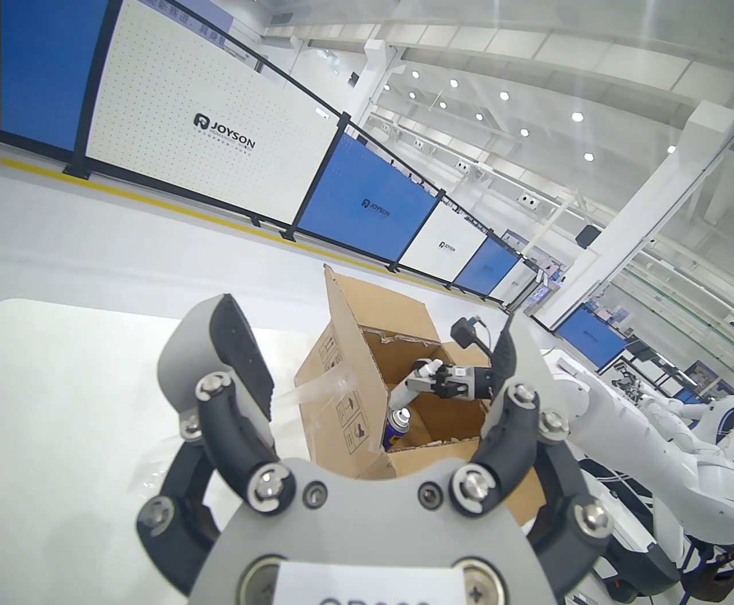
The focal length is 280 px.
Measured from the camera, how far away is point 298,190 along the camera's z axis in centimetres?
237.6

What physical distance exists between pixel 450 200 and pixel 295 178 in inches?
74.36

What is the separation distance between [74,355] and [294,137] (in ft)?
7.254

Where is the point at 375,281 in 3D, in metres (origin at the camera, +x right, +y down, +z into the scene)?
(0.027, -0.243, 3.069)

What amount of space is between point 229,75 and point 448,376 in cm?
223.6

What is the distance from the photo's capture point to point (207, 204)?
2109 millimetres

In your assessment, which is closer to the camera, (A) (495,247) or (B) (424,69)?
(A) (495,247)

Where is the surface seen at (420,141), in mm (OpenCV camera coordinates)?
(1536, -5390, 9034)

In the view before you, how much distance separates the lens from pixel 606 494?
143.3cm

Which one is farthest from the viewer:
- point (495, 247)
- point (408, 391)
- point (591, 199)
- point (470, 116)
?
point (470, 116)

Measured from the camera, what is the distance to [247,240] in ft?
7.058

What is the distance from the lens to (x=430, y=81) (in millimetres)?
8920

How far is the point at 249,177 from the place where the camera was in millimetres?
2119

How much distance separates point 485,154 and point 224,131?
927.7 cm

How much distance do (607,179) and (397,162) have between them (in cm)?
783.8

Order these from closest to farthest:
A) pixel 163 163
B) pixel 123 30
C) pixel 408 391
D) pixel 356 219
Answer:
pixel 408 391
pixel 123 30
pixel 163 163
pixel 356 219

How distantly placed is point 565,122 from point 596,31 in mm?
2251

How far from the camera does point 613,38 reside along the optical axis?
5404 mm

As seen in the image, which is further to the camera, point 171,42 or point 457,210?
point 457,210

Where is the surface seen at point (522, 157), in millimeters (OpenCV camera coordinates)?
(4712, -4627, 8523)

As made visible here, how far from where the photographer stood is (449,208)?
11.014ft

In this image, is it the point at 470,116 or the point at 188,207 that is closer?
the point at 188,207

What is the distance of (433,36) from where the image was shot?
7.924m
